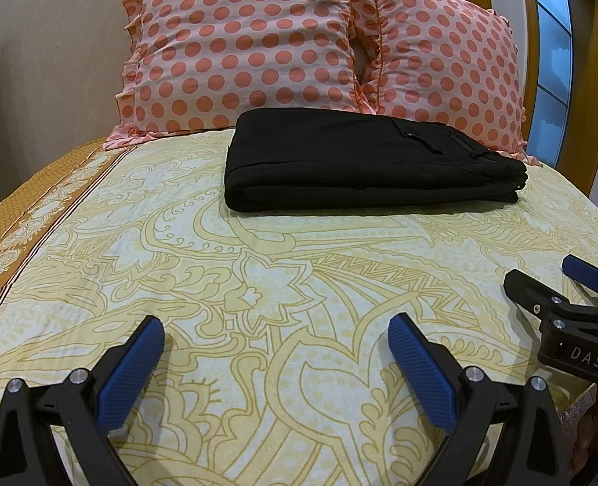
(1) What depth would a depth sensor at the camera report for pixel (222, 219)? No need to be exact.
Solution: About 186 millimetres.
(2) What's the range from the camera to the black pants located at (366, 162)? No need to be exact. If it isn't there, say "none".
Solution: About 197 millimetres.
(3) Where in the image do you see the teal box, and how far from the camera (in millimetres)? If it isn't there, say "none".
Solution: none
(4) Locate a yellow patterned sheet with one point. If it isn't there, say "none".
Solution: (278, 274)
